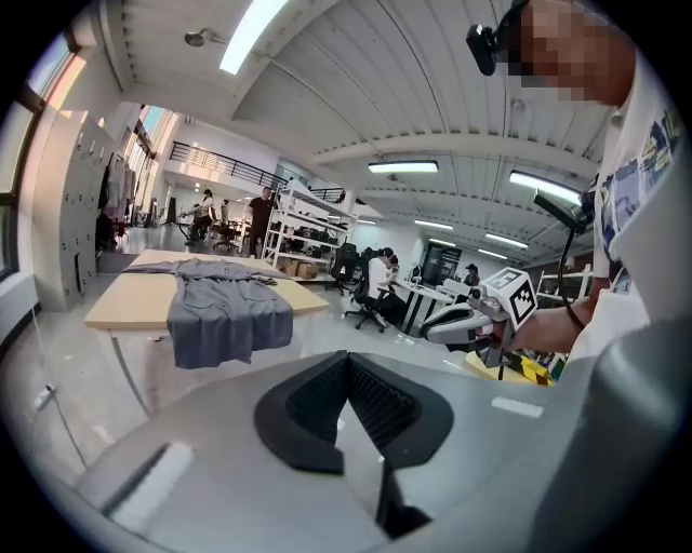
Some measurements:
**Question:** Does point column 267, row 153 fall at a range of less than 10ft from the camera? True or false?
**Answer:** False

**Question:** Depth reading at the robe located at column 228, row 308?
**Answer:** Approx. 1.7ft

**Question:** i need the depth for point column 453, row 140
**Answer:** Approx. 4.9ft

